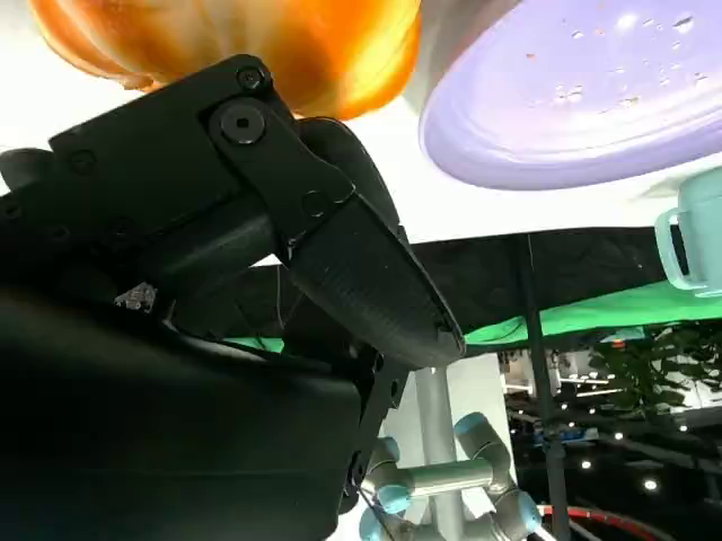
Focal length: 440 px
Of the surface at (503,463) and the surface at (562,150), which is a longer way from the camera?
surface at (503,463)
Work out how far the surface at (551,203) is from the camera's viewpoint. In centimeters, please.
39.3
Distance from the surface at (503,463) to the surface at (551,203), in centimeters?
116.0
